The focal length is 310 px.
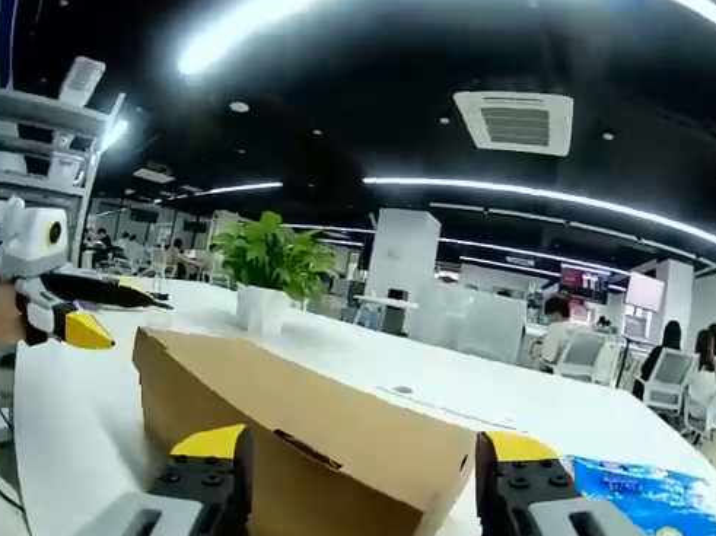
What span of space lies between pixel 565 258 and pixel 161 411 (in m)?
6.059

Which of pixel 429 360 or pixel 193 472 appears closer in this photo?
pixel 193 472

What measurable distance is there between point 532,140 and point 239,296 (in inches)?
108.07

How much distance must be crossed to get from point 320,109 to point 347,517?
10.882 feet

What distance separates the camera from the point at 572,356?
2.029 m

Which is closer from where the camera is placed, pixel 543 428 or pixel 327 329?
pixel 543 428

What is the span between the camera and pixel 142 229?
16.428 feet

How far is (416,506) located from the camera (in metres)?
0.086

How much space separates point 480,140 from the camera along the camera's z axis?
8.689 feet

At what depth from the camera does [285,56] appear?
205.3 centimetres

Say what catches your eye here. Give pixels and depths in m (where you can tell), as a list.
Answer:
- potted plant (273, 270): 0.776 m
- blue plastic pack (656, 525)

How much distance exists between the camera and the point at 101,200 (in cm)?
456.7

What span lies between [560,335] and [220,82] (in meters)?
3.883

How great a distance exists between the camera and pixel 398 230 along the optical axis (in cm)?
553.5

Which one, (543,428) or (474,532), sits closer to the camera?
(474,532)

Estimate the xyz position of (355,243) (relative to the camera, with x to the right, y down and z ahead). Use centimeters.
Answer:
(-5.0, -44.1, 561.8)

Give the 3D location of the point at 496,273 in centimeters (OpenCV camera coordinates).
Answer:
(242.7, 5.2, 500.6)

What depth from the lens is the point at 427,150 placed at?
335.5cm
